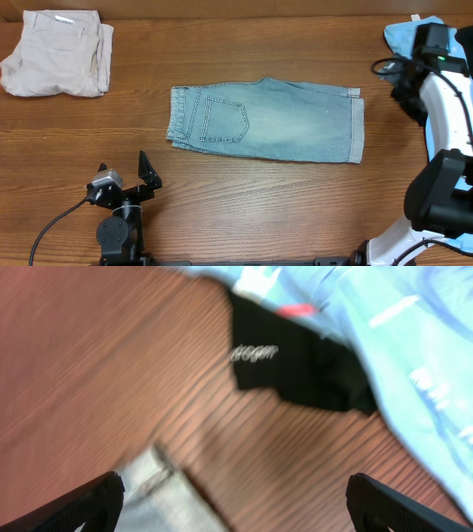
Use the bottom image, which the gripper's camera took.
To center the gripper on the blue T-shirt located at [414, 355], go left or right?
Right.
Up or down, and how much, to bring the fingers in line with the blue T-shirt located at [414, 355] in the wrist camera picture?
Up 2.1 cm.
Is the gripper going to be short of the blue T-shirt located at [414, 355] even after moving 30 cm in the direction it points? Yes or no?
No.
